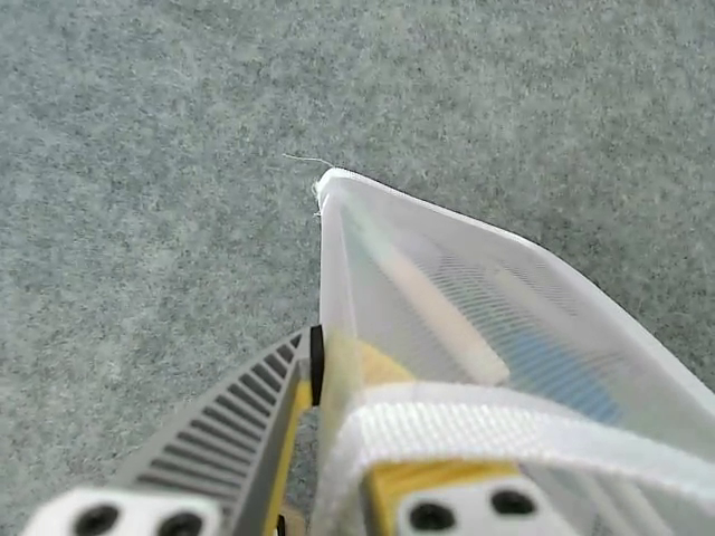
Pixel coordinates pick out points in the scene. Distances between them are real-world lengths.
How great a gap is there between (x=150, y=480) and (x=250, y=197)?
0.196 metres

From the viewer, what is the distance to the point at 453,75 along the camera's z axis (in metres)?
0.277

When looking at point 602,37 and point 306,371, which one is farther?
point 602,37

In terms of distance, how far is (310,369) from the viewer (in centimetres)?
12.2

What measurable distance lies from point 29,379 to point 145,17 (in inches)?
7.30

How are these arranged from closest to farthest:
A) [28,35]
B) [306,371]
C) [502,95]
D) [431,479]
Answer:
[431,479] < [306,371] < [28,35] < [502,95]

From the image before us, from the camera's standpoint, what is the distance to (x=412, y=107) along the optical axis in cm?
27.4

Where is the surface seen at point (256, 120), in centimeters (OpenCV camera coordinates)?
(-4.5, -7.3, 26.1)

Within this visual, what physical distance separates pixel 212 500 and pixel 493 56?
0.273 m

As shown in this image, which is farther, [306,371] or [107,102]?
[107,102]

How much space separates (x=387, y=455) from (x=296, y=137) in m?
0.207

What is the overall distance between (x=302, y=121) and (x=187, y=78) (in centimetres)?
6.0

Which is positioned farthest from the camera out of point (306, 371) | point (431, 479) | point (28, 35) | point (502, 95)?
point (502, 95)

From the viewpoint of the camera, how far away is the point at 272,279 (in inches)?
10.47

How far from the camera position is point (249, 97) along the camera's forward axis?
0.851 ft

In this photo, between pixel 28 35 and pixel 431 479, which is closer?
pixel 431 479

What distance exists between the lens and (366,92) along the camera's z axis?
0.270 metres

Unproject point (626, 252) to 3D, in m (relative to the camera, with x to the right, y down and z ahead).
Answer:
(0.165, -0.006, 0.299)

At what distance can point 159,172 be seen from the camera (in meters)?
0.254

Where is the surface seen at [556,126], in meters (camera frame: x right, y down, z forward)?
(0.120, -0.077, 0.288)

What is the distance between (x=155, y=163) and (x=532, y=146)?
0.664 feet

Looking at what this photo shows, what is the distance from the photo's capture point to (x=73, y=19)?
24.4 cm

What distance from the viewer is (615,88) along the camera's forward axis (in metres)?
0.294
